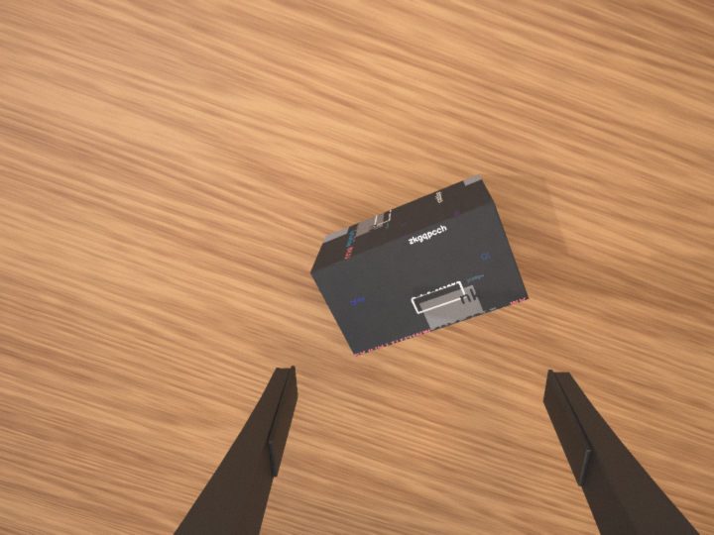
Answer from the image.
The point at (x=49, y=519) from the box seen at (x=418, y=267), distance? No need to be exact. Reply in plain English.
About 423mm.
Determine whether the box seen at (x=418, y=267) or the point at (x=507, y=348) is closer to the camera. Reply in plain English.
The box seen at (x=418, y=267) is nearer the lens.
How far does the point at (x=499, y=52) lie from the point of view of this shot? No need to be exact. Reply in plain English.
The camera is 248mm from the point at (x=499, y=52).
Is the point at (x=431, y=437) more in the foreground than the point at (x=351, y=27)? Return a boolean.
False
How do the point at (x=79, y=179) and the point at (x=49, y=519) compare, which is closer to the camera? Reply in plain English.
The point at (x=79, y=179).
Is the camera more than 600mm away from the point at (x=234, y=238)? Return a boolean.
False
